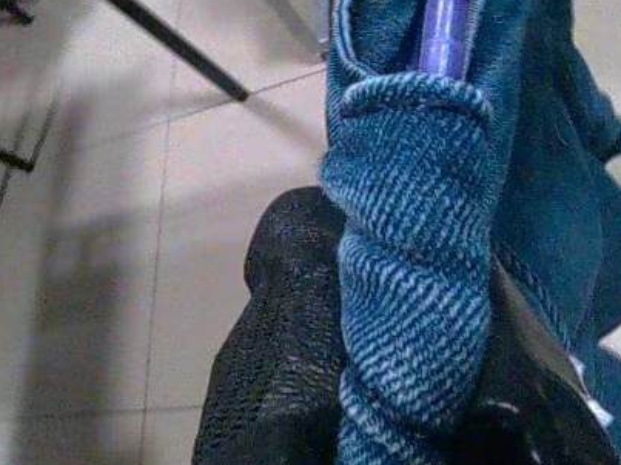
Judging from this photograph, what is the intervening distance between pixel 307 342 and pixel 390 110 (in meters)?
0.025

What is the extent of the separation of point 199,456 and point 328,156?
0.034 m

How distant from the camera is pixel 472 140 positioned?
60mm

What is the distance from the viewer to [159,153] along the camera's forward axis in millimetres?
1197

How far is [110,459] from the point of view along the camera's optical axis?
3.367ft

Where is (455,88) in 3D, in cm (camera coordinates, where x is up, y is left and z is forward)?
(1.4, -1.4, 6.0)

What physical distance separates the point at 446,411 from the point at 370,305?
0.037 ft

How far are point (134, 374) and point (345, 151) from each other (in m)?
1.060

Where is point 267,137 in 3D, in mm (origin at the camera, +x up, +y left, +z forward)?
(165, 75, 1087)

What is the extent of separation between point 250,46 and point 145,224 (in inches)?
15.19

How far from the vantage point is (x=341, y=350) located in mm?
63

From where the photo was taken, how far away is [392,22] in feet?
0.273

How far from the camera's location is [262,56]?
3.777 feet

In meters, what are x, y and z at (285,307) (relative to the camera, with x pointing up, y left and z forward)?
(-0.008, 0.003, 0.068)

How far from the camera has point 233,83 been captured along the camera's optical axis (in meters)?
1.102

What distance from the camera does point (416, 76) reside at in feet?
0.203

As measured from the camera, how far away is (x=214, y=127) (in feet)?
3.777
